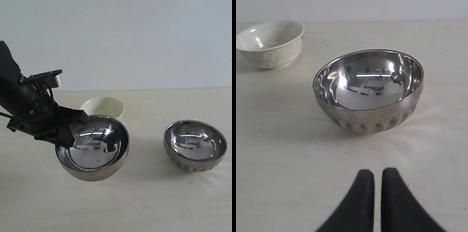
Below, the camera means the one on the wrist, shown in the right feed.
How far in the gripper's pointing direction does the ribbed steel bowl located at [369, 90] lie beyond the fingertips? I need it in millimeters. 266 millimetres
Sideways move to line up with the ribbed steel bowl located at [369, 90], please. I need it in millimeters. Left 8 millimetres
